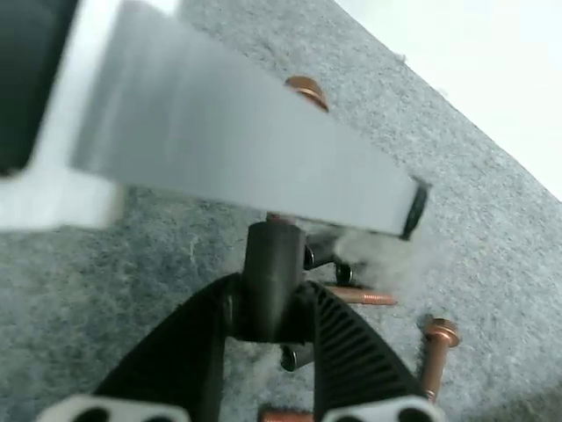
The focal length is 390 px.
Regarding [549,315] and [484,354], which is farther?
[549,315]

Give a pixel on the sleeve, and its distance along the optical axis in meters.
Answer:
[270, 277], 0.107 meters

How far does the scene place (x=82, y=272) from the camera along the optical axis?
7.02 inches

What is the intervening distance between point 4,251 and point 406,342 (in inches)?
8.03

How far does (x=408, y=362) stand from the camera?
0.715 ft

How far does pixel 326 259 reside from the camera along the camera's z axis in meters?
0.23

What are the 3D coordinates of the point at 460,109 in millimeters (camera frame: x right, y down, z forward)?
(184, -111, 434)

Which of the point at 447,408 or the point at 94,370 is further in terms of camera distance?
the point at 447,408

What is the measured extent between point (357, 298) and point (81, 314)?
13.7 centimetres

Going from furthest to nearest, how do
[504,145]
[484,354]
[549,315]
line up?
[504,145] → [549,315] → [484,354]

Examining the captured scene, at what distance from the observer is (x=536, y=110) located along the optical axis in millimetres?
390

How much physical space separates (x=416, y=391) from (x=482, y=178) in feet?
1.10

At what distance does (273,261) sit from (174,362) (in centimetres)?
3.7

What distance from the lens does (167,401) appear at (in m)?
0.07

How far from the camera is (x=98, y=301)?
0.17m

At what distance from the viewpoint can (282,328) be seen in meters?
0.10

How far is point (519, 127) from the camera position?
15.95 inches

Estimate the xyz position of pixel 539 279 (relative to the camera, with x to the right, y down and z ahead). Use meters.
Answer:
(0.193, 0.053, 0.310)
